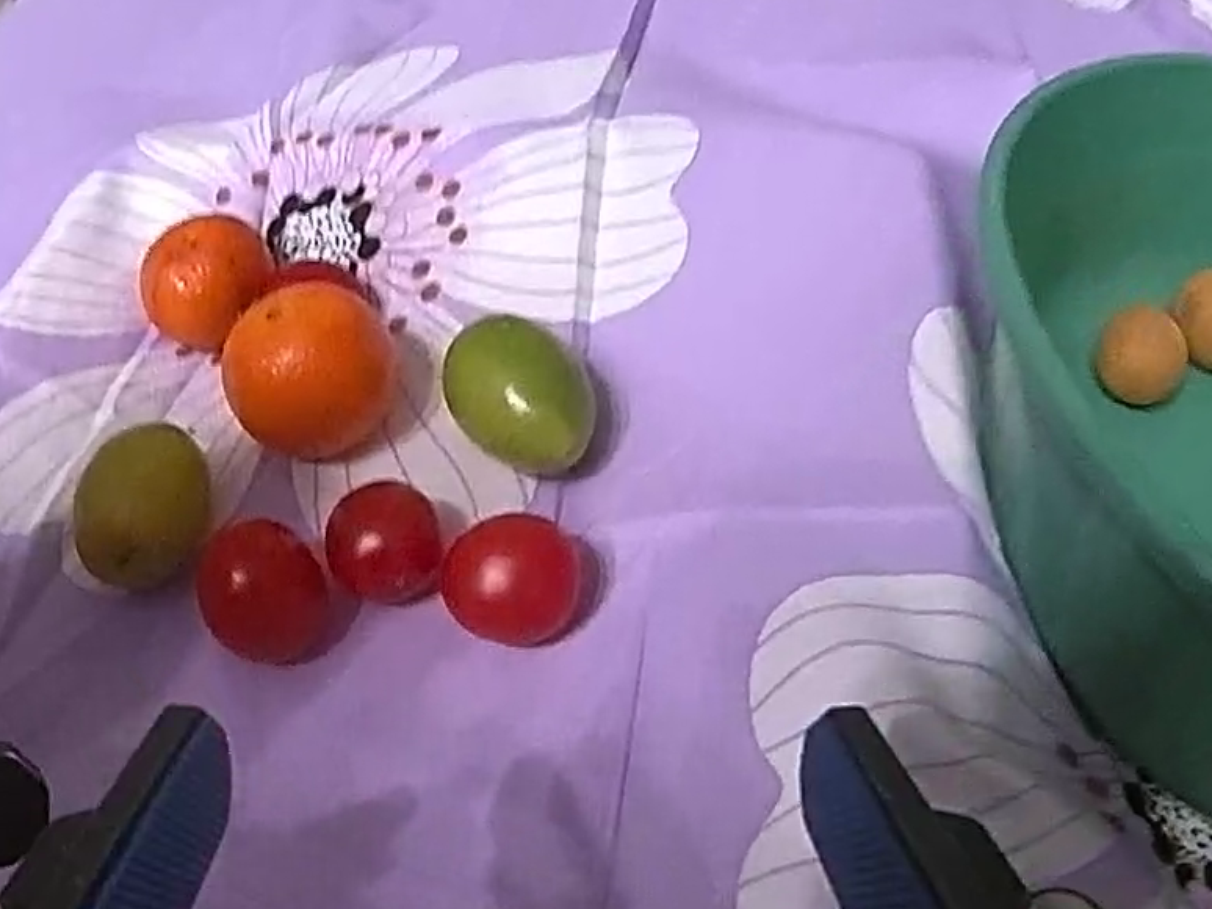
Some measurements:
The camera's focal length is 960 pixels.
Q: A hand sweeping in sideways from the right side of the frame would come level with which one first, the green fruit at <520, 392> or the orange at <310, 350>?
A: The green fruit
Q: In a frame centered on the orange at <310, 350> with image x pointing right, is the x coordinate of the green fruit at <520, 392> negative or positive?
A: Positive
